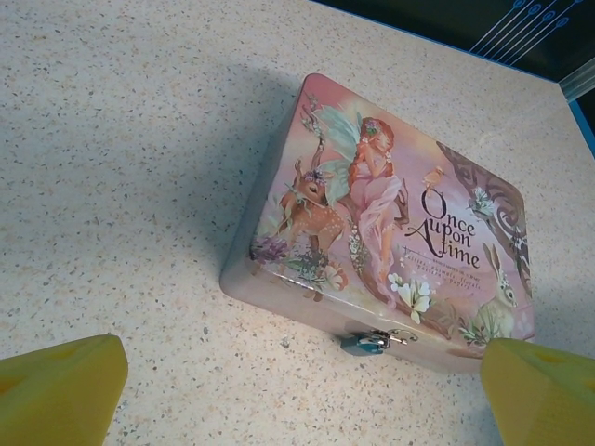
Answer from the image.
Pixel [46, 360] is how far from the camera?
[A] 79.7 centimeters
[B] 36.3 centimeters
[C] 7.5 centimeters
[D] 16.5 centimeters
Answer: [C] 7.5 centimeters
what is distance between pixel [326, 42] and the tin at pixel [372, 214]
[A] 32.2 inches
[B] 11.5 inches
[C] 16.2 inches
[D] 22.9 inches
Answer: [B] 11.5 inches
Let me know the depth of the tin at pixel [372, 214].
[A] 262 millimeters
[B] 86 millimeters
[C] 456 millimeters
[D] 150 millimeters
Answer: [A] 262 millimeters
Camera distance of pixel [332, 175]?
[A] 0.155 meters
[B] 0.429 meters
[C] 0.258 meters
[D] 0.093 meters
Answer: [C] 0.258 meters
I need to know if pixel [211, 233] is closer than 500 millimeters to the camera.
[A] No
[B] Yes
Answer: [B] Yes
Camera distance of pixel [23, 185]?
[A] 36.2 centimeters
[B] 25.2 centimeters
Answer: [B] 25.2 centimeters
